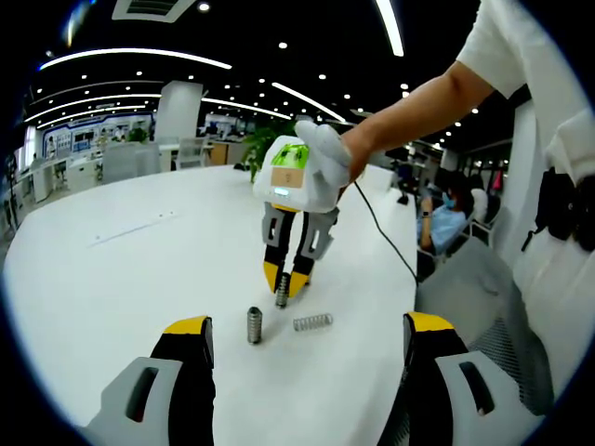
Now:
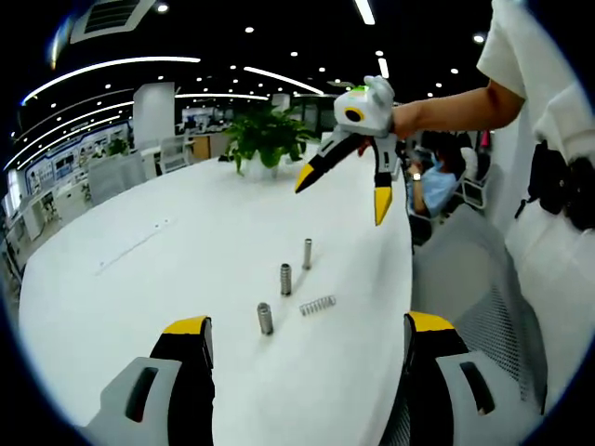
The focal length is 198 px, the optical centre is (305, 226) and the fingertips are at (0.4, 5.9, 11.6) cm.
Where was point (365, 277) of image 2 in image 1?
[366, 299]
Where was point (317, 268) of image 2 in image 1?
[316, 284]
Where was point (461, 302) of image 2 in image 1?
[462, 334]
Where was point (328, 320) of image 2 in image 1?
[323, 339]
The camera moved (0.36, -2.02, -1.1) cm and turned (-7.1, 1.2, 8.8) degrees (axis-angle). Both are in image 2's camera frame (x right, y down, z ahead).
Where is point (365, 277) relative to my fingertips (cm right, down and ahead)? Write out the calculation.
Same point in image 1: (366, 299)
Lens distortion: too large to triangulate
Depth by eye: about 33.4 cm
Right of the camera: about 10.8 cm
Down from the camera: about 9.1 cm
Offset = (right, down, depth) - fingertips = (10.8, 9.1, 33.4) - (0.4, 5.9, 11.6) = (10.4, 3.2, 21.8) cm
Between the fingers? no
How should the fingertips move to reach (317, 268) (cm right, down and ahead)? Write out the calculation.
Same point in image 1: (316, 284)
Lens distortion: too large to triangulate
Depth by eye: about 35.2 cm
Right of the camera = (x - centre x) * depth / focal length = (317 - 305) * 35.2 / 198 = 2.1 cm
Down from the camera = (y - centre y) * depth / focal length = (268 - 226) * 35.2 / 198 = 7.5 cm
Offset = (right, down, depth) - fingertips = (2.1, 7.5, 35.2) - (0.4, 5.9, 11.6) = (1.7, 1.6, 23.6) cm
Between the fingers? no
